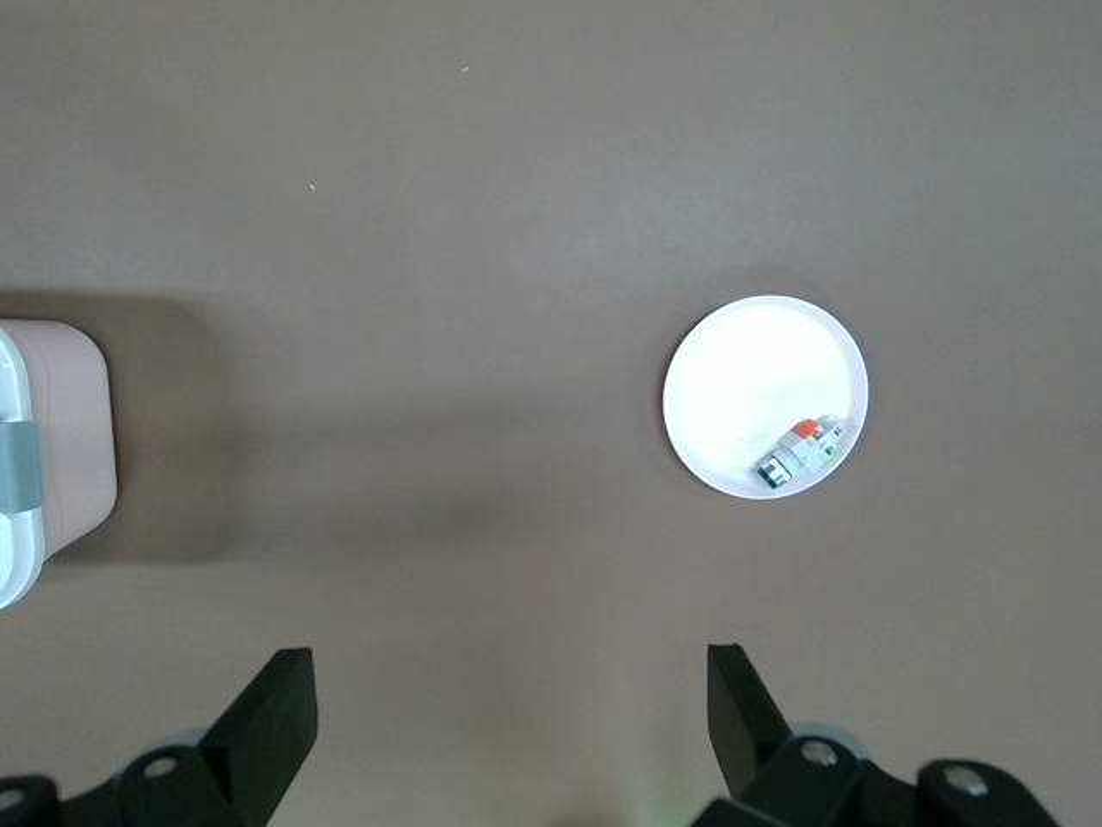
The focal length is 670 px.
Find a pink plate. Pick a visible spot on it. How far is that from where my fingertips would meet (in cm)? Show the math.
Where the fingertips would meet: at (511, 658), depth ≈ 16.4 cm
Pink plate: at (741, 381), depth ≈ 60.9 cm
Ahead = object depth − fingertip depth = 60.9 − 16.4 = 44.5 cm
Right of the fingertips ≈ 18.1 cm
Down from the fingertips ≈ -9.1 cm
Distance = √(ahead² + right² + down²) = √(44.5² + 18.1² + (-9.1)²) = 48.9 cm
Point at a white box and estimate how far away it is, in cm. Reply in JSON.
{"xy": [35, 448], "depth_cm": 47.4}
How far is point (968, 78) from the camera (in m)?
0.570
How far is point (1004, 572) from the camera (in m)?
0.645
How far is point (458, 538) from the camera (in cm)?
63.7
